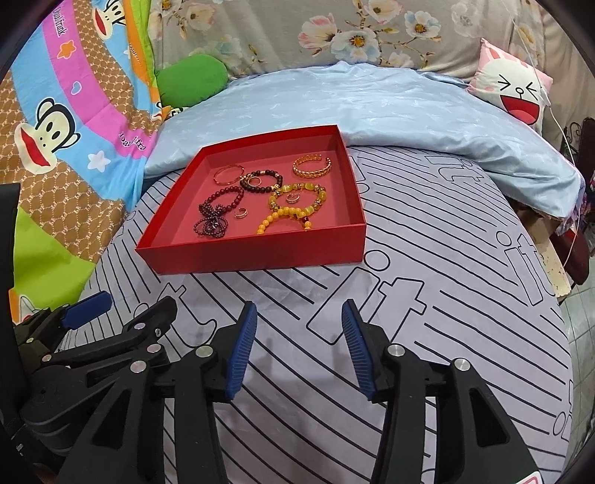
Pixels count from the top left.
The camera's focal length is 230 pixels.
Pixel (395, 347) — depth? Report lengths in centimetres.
7.6 cm

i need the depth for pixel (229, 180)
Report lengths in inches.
13.9 in

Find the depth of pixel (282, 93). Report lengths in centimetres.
58.1 cm

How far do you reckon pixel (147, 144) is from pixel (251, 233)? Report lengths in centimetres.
49.2 cm

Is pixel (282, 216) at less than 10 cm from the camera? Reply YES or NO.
NO

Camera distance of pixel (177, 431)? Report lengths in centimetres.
4.0 cm

